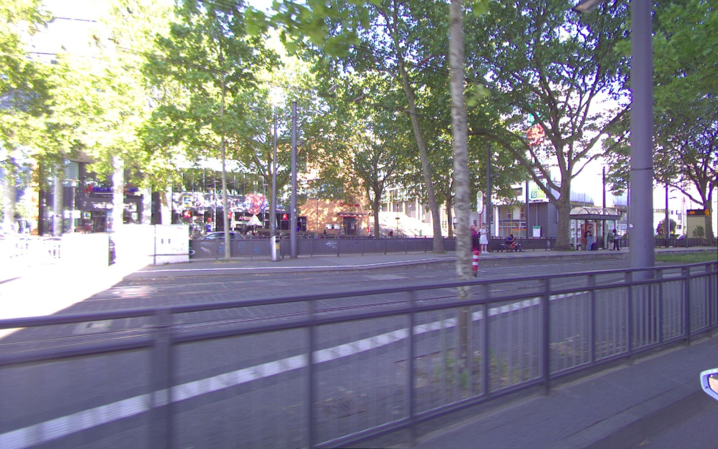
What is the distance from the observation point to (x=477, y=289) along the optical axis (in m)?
8.98

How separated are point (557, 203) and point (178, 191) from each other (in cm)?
4957

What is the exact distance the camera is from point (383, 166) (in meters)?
42.8

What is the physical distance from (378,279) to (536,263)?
8841 mm

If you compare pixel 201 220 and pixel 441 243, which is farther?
pixel 201 220

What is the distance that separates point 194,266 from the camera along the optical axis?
12657mm

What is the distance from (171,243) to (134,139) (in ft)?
12.5

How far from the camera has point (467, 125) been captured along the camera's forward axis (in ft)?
11.1

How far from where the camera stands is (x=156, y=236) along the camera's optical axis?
1364cm

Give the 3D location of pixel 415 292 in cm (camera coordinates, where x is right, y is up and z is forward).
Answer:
(121, -143, 836)

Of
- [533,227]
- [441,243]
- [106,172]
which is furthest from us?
[533,227]

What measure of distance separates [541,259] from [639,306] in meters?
14.9

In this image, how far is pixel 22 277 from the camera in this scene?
10043mm

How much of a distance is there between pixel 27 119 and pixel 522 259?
3035cm

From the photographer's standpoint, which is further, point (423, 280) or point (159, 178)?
point (159, 178)

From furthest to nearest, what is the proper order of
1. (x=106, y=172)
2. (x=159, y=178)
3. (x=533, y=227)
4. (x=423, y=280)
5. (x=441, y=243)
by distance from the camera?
(x=533, y=227)
(x=106, y=172)
(x=159, y=178)
(x=441, y=243)
(x=423, y=280)

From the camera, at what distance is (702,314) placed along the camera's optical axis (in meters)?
4.91

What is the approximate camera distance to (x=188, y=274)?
36.1 feet

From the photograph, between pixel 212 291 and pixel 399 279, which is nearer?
pixel 212 291

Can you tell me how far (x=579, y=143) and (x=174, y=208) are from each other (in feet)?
168

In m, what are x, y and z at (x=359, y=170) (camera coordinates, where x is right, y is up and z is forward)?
(-0.16, 5.18, 34.86)

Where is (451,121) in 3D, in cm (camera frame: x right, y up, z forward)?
(84, 96, 345)

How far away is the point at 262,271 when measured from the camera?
1199 centimetres
